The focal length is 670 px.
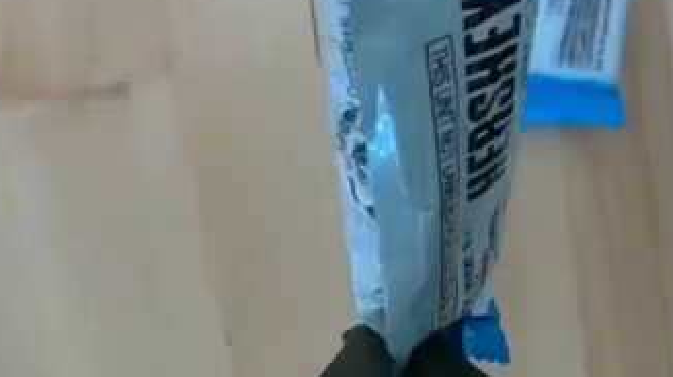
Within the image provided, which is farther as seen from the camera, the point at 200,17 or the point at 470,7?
the point at 200,17

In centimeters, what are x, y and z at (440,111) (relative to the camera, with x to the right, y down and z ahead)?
(1.3, -0.9, 8.3)

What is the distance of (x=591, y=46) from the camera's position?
0.154 metres

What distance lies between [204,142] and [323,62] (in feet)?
0.108

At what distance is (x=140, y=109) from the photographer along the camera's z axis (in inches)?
5.99

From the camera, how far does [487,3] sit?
7.9 cm

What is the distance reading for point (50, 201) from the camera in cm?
15.2

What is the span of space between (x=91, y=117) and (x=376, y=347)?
0.299 feet

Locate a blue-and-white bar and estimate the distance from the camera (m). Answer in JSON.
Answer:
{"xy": [438, 140], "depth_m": 0.084}

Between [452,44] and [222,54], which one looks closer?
[452,44]

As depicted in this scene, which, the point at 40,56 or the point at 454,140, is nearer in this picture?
the point at 454,140

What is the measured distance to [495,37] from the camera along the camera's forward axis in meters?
0.081

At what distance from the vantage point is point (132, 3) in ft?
0.493

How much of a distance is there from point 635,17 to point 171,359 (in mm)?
139

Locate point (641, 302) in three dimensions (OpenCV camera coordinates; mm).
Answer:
(79, 30, 170)

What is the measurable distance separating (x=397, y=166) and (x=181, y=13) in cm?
8.7

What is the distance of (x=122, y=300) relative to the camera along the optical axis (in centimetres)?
15.5

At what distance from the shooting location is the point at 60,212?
0.152 m
